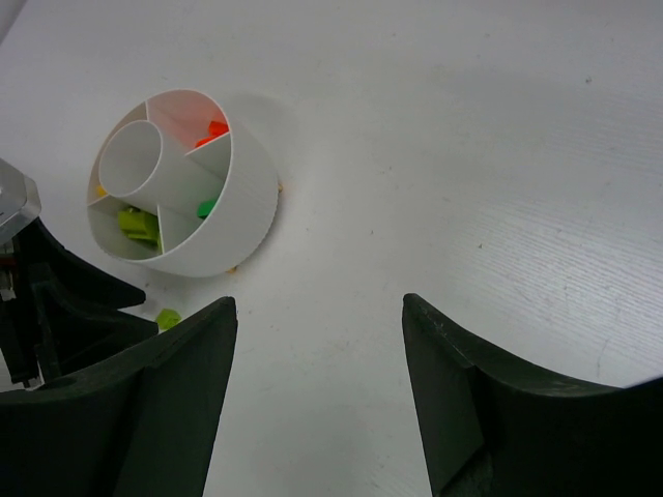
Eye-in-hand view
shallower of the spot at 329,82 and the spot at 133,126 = The spot at 133,126.
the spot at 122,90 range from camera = 51.4 cm.
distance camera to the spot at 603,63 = 31.0 cm.
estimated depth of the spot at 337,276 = 34.7 cm.
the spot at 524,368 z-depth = 8.1 cm.
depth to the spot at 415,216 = 33.4 cm.
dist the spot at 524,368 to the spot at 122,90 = 57.6 cm.
